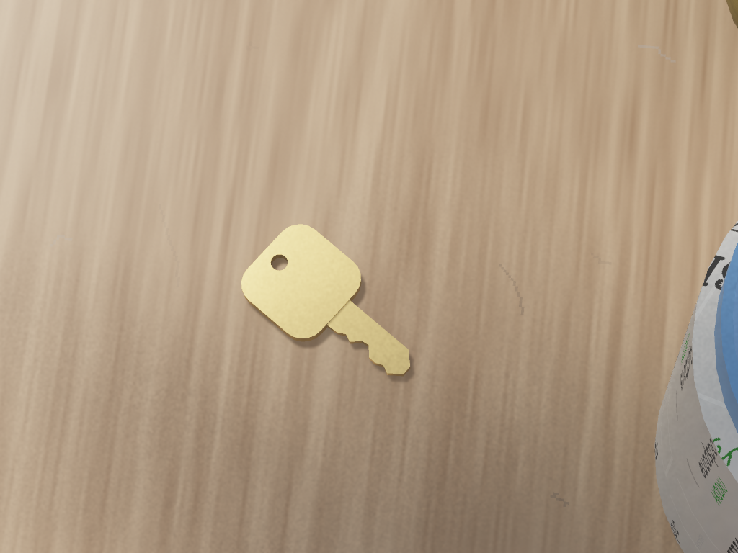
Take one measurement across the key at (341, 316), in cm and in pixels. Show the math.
Real span ≈ 4.5 cm
Opposite edges: (263, 250), (406, 371)
Span in the image = √((406 − 263)² + (371 − 250)²) = 187 px
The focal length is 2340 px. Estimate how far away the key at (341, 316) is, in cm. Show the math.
Depth = focal length × real span ÷ span in the image = 2340 × 4.5 ÷ 187 = 56.3 cm
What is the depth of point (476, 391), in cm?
54.2
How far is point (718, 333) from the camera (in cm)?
43.4
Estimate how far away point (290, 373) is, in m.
0.545
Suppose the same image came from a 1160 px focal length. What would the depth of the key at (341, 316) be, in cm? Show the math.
Depth = focal length × real span ÷ span in the image = 1160 × 4.5 ÷ 187 = 27.9 cm
